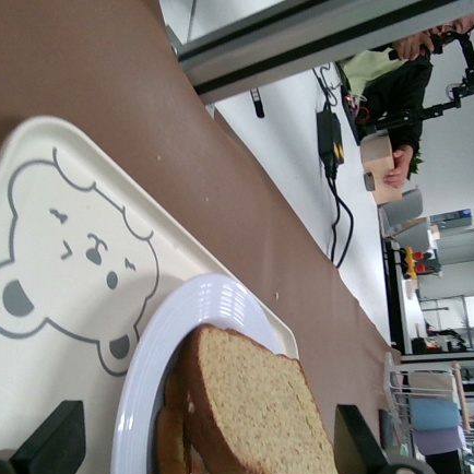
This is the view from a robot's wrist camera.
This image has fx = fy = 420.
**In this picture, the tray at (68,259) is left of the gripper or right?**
Left for the tray at (68,259).

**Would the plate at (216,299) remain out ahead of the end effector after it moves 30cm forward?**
no

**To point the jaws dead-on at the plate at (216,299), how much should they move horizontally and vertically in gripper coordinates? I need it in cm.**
The gripper should go 0.5cm left and 2.8cm up.

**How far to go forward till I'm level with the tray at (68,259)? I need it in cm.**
Around 6.3cm to go.

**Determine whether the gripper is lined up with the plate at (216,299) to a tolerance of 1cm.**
no

